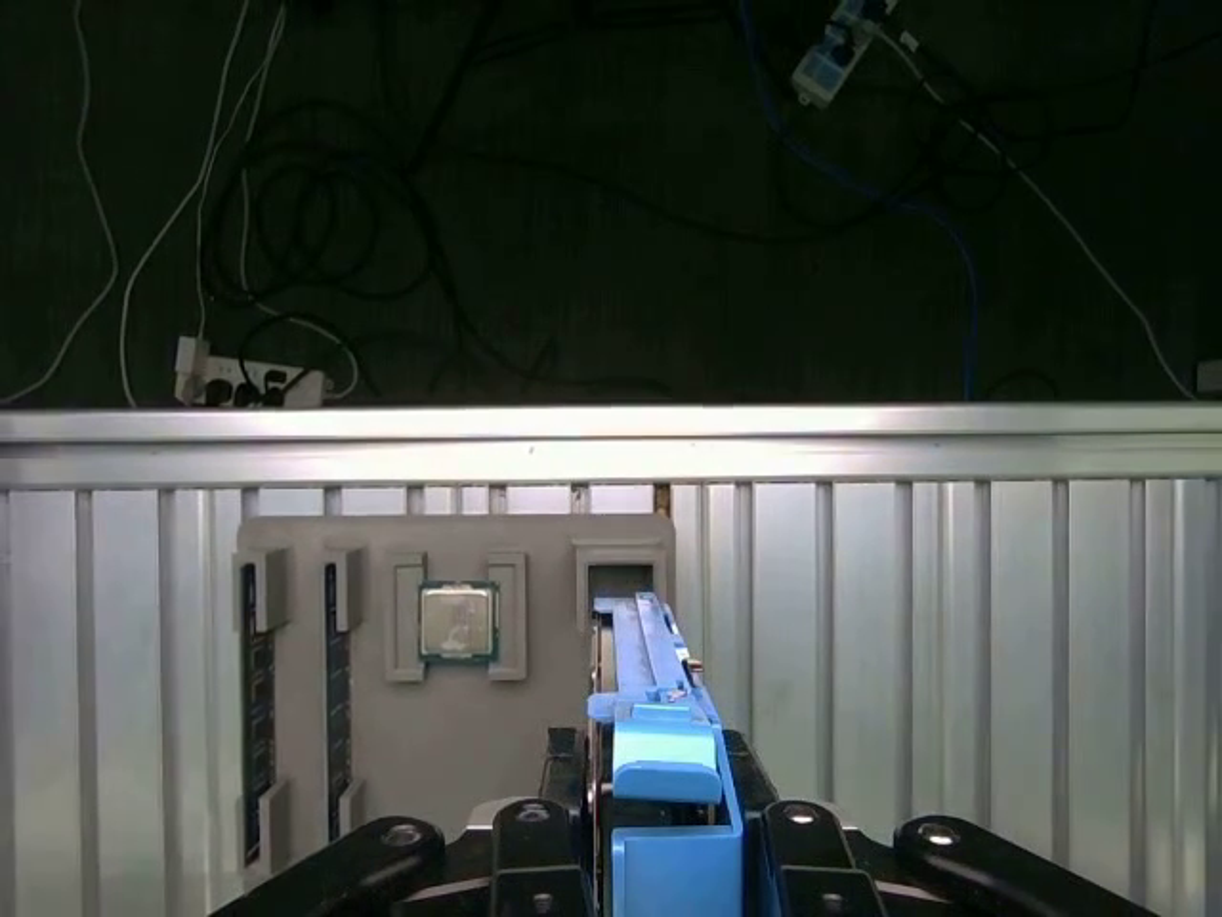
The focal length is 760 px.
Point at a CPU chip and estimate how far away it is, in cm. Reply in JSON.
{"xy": [457, 621], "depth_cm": 34.1}
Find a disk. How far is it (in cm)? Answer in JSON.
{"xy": [657, 763], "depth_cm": 12.1}
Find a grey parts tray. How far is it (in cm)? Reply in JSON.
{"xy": [457, 744], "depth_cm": 35.3}
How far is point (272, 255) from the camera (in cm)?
116.8
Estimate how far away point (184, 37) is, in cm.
116.3
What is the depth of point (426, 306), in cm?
117.0
